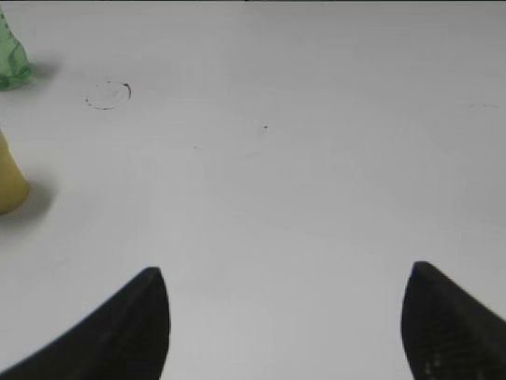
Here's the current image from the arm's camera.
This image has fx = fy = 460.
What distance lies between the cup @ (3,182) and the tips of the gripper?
The gap is 38.5 cm.
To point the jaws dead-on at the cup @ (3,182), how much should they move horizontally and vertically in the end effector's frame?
It's 24.5 cm left and 7.5 cm down.
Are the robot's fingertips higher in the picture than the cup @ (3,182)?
No.
